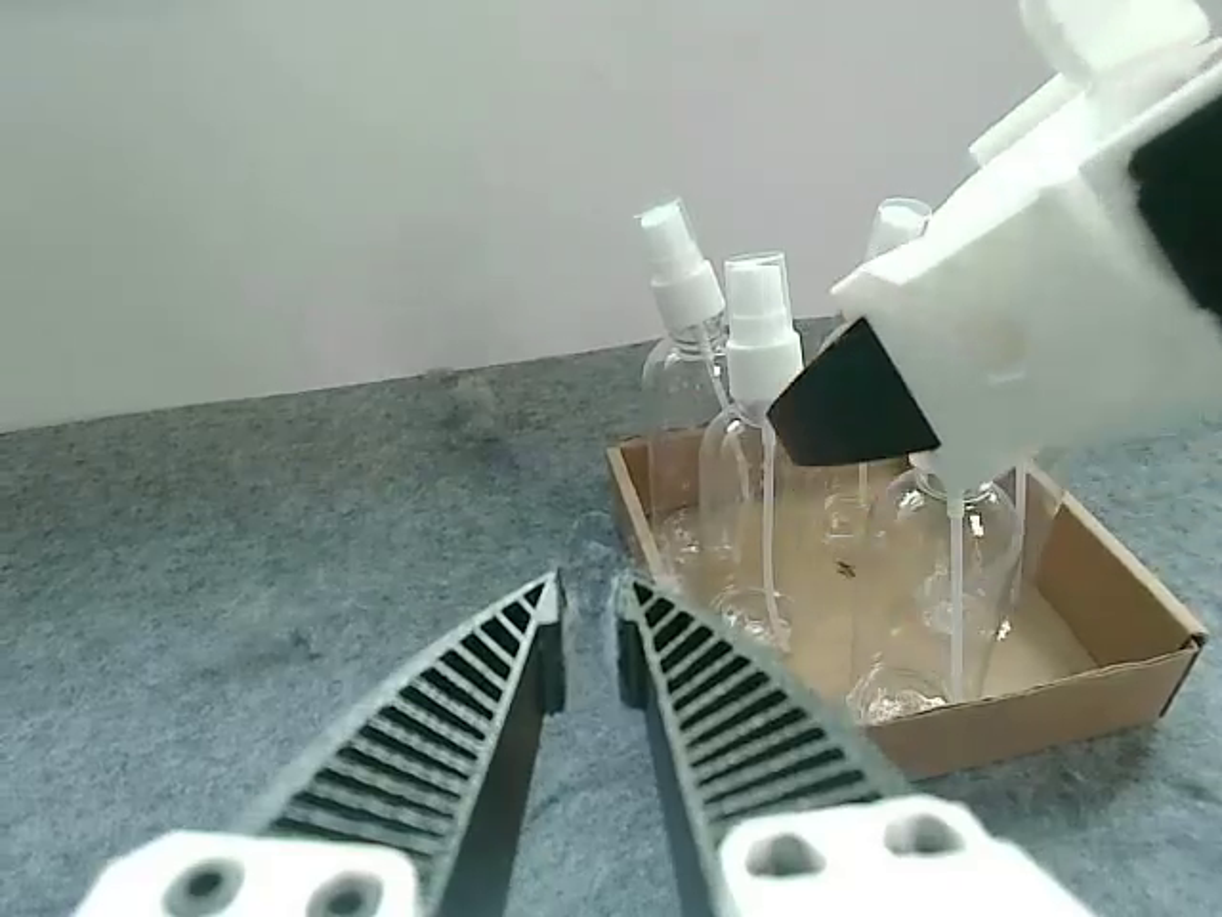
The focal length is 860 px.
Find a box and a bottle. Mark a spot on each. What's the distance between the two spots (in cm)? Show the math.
Box: pixel (1100, 648), depth ≈ 29.9 cm
Bottle: pixel (684, 367), depth ≈ 31.3 cm
Gap across the image ≈ 17.3 cm
Depth gap = 31.3 − 29.9 = 1.4 cm
Total distance = √(gap across the image² + depth gap²) = √(17.3² + 1.4²) = 17.4 cm
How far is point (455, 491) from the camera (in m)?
0.41
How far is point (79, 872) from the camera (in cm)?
26.6
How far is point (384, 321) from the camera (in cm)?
47.9
